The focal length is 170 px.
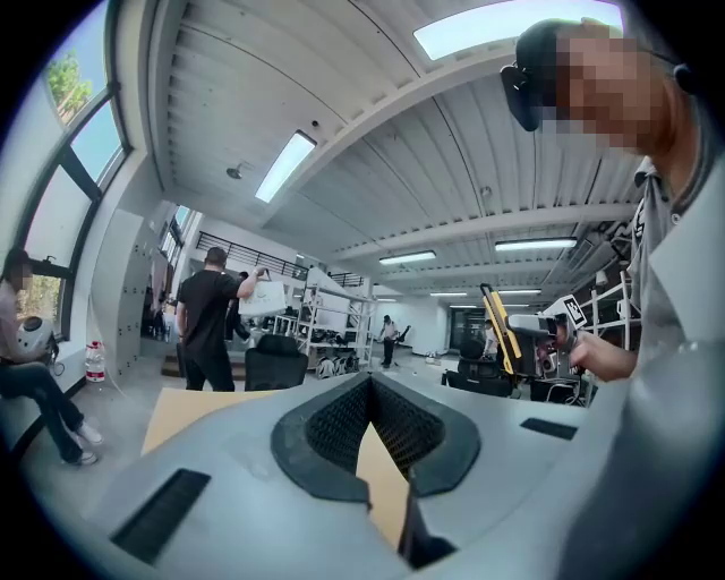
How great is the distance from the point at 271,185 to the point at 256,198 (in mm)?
930

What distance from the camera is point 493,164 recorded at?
1.116 meters

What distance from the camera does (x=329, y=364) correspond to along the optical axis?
2909 mm

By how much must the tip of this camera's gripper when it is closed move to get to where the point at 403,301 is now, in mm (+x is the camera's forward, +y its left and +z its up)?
(4593, -1050, -106)

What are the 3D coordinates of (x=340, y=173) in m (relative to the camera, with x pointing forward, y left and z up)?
(1.588, 0.264, 1.290)

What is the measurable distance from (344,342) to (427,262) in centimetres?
245.6

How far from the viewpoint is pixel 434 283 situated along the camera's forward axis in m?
4.333

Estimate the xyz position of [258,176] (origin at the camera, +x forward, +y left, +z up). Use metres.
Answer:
(1.602, 1.253, 1.414)

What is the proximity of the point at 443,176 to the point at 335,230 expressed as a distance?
186.5 centimetres

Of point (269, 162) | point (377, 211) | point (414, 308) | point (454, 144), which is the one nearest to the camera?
point (454, 144)

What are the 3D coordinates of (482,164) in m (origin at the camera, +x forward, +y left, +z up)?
(1.158, -1.047, 1.185)

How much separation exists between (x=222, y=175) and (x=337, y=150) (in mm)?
1605

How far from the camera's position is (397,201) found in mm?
1905

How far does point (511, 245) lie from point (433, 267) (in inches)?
79.87

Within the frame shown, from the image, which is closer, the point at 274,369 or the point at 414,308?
the point at 274,369

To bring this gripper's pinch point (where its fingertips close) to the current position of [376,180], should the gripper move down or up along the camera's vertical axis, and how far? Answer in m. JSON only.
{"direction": "up", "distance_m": 1.284}

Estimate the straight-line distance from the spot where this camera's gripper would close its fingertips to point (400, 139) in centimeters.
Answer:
171.1

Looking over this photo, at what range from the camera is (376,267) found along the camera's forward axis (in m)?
4.078

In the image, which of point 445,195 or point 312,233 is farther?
point 312,233

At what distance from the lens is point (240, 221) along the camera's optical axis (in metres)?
2.280

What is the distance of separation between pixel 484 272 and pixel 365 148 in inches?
126.78

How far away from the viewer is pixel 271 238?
2784 millimetres

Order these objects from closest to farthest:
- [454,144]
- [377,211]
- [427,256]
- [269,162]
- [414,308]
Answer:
[454,144] → [269,162] → [377,211] → [427,256] → [414,308]

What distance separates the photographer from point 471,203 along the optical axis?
167.9 cm

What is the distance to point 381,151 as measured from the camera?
4.164ft

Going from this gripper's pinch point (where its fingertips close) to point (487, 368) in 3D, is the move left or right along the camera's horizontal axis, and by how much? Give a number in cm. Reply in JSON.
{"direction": "right", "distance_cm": 72.9}

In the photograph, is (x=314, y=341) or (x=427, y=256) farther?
(x=314, y=341)
